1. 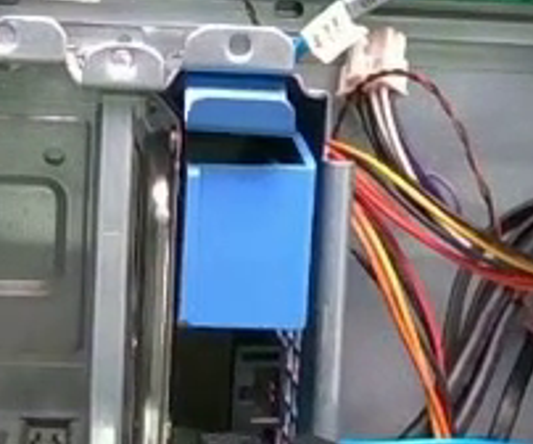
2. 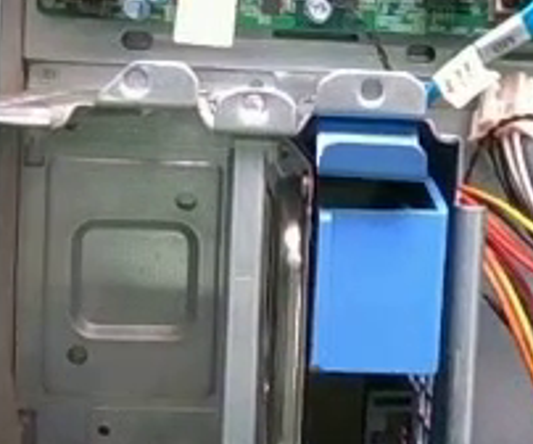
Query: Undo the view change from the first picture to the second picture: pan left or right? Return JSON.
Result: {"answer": "right"}
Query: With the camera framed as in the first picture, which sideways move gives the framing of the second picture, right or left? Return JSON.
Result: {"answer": "left"}
